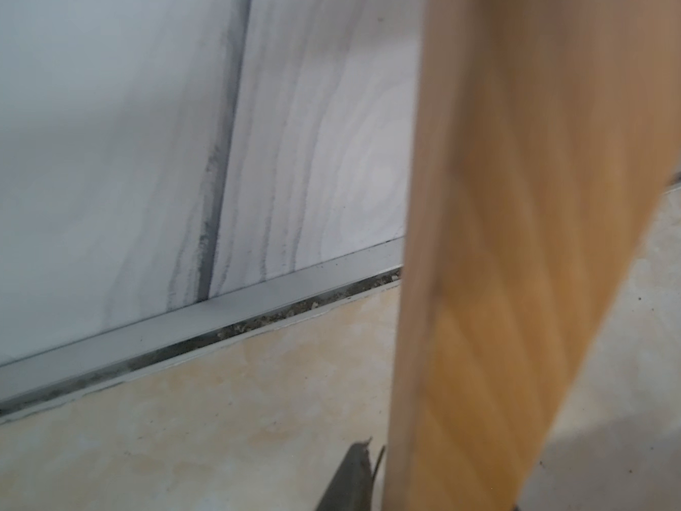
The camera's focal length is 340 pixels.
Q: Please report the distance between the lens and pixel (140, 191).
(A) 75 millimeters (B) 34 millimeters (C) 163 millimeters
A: (C)
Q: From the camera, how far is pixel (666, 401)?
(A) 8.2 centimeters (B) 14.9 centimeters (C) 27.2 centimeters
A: (B)
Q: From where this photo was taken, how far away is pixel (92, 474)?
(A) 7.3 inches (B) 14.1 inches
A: (A)
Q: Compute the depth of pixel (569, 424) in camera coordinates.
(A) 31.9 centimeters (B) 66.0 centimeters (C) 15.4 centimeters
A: (C)
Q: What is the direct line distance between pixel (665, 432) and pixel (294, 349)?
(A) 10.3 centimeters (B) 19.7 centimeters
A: (B)
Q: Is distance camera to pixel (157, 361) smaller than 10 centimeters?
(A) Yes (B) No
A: (B)
